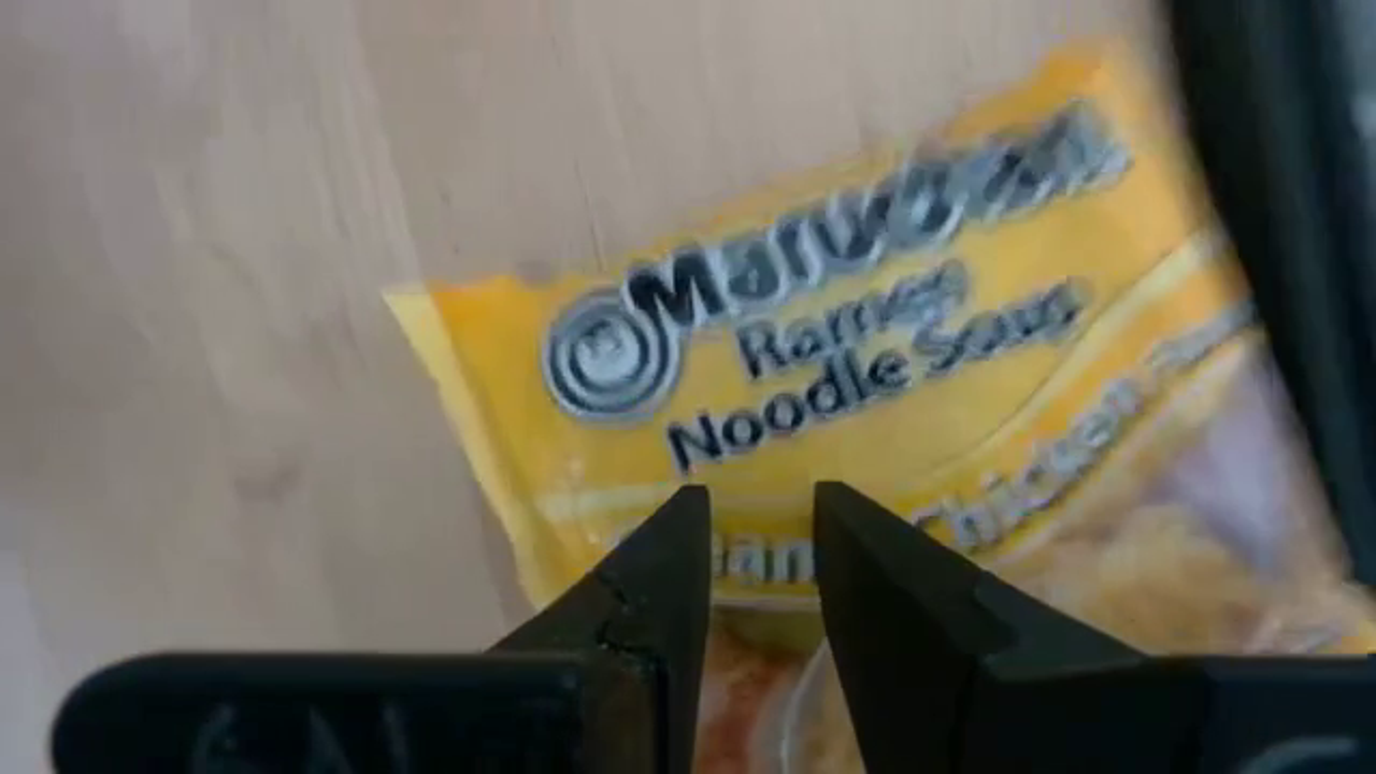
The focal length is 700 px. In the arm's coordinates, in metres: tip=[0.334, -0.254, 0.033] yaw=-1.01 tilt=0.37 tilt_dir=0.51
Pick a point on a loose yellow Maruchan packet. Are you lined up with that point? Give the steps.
Loose yellow Maruchan packet: at (863, 409)
Spot straight below the gripper: (756, 510)
Offset right in the image ≈ 0.016 m
Offset up in the image ≈ 0.017 m
Image right, in the arm's axes = (cos(yaw), sin(yaw)) = (cos(-1.01), sin(-1.01)) = (0.532, -0.847)
Image up, in the arm's axes = (-sin(yaw), cos(yaw)) = (0.847, 0.532)
Move = offset right × image right + offset up × image up = 0.016 × (0.532, -0.847) + 0.017 × (0.847, 0.532) = (0.023, -0.005) m
Target = tip + move = (0.334, -0.254) + (0.023, -0.005) = (0.357, -0.259) m
Length of the move = √(0.023² + (-0.005)²) = 0.024 m
Lined up (within 0.02 m)? 0.024 ≥ 0.02, so no
